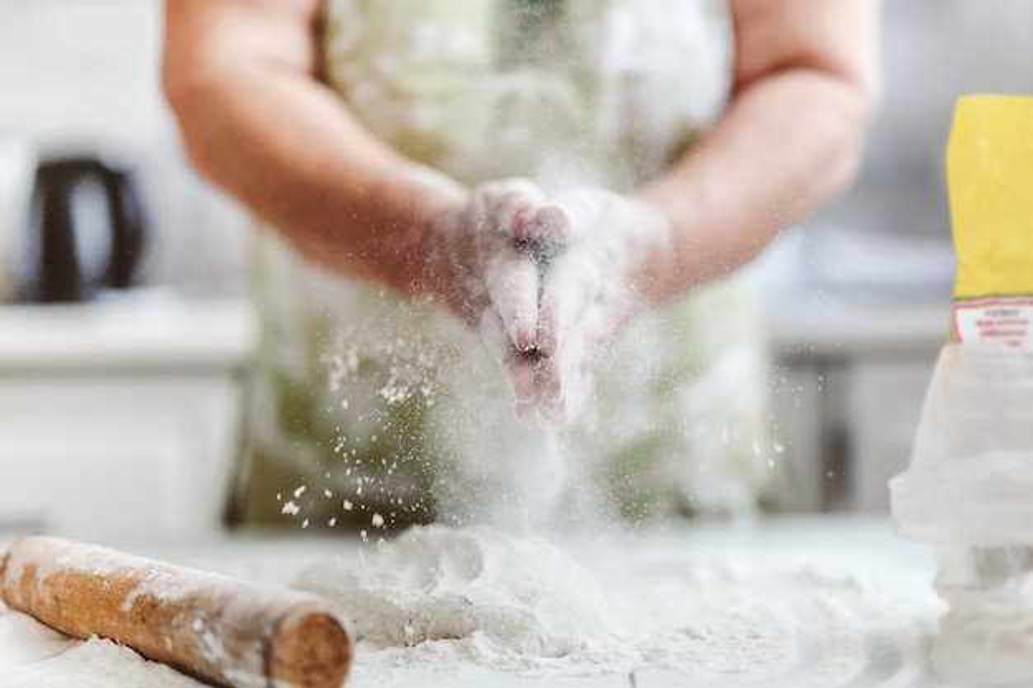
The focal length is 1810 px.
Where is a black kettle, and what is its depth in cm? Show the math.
Pixel: (81, 231)
Edge pixels: (56, 302), (104, 162)
Apparent span = sqrt((104 - 56)^2 + (302 - 162)^2) = 148 px
Actual span ≈ 24.0 cm
Distance from the camera = focal length * actual span / apparent span = 1810 * 24.0 / 148 = 293.5 cm
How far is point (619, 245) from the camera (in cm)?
150.4
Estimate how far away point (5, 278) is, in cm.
324.3
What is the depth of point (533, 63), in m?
1.62
